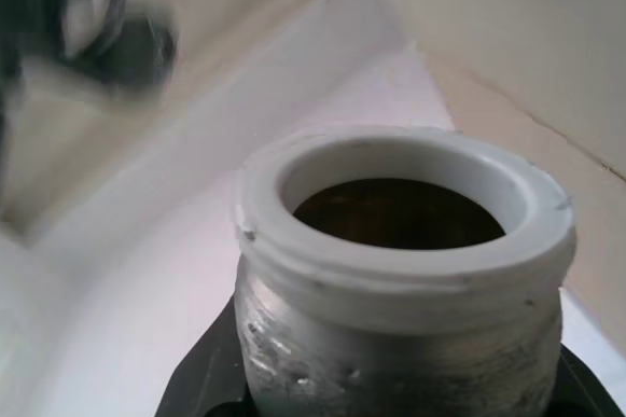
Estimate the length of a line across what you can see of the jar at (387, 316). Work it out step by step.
Real span ~ 4.6 cm
Opposite edges: (236, 315), (560, 319)
Span in pixels = sqrt((560 - 236)**2 + (319 - 315)**2) = 324 px
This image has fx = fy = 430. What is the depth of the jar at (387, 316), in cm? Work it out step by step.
Distance = focal length * real span / span in pixels = 430 * 4.6 / 324 = 6.1 cm
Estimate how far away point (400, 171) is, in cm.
6.5
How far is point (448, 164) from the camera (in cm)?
6.3
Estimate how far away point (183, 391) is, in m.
0.061
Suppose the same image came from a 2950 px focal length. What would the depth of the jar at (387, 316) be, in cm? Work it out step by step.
Distance = focal length * real span / span in pixels = 2950 * 4.6 / 324 = 41.9 cm
